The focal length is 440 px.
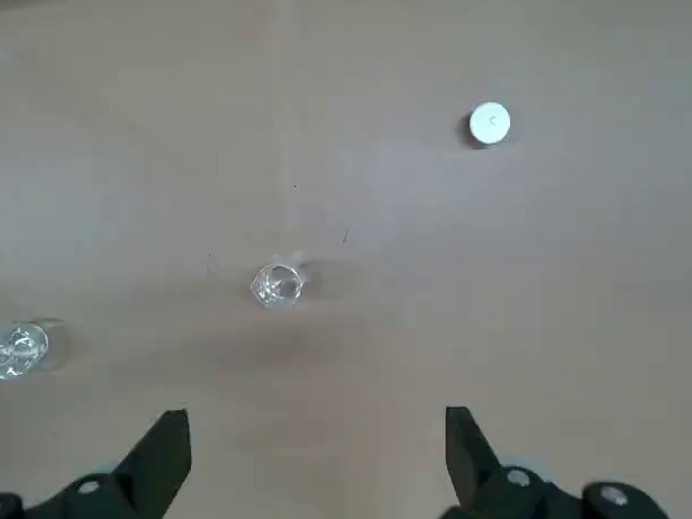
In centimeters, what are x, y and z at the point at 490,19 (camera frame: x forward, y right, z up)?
(58.3, 19.5, 32.4)

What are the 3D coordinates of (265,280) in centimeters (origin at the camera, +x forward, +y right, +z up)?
(60.9, -11.2, -2.9)

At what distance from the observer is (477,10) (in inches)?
22.92

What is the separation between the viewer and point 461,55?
0.59 metres

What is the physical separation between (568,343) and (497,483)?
1.984 ft

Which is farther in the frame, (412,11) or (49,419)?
(49,419)

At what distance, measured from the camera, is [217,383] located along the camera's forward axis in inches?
25.01

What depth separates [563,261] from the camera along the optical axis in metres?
0.61

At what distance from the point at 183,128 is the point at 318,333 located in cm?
34.3

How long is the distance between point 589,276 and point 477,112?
0.923ft

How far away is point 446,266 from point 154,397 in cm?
46.7

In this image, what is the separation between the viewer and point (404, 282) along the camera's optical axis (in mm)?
619

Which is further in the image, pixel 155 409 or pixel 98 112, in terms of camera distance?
pixel 155 409

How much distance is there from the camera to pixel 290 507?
2.143 ft

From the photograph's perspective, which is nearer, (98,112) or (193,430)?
(98,112)

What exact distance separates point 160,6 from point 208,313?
0.43m

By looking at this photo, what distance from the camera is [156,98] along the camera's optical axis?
0.60 meters

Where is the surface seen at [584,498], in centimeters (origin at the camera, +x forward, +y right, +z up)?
(9.8, 5.4, -5.4)

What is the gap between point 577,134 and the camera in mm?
596

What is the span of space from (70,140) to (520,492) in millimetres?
698

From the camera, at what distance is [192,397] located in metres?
0.64
